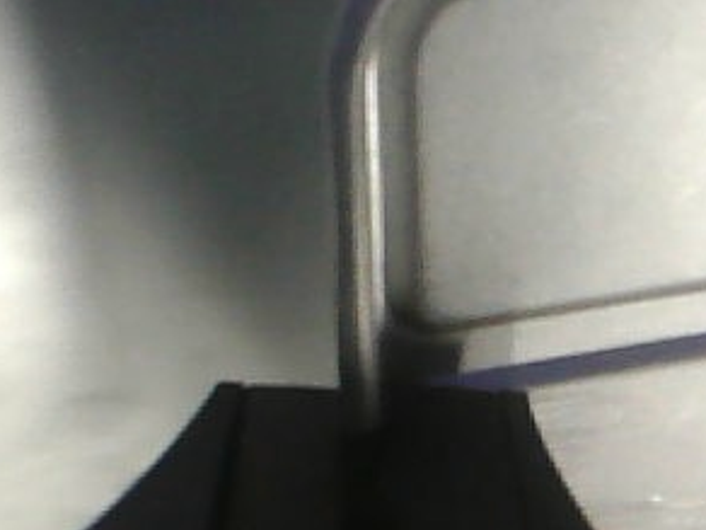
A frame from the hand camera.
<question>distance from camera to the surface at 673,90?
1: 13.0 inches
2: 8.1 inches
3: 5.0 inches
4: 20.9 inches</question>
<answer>3</answer>
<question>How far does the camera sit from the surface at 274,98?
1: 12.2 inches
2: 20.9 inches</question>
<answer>1</answer>
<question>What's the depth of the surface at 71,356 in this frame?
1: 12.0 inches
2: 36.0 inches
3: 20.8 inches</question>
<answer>1</answer>
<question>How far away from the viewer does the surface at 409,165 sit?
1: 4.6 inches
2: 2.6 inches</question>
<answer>1</answer>
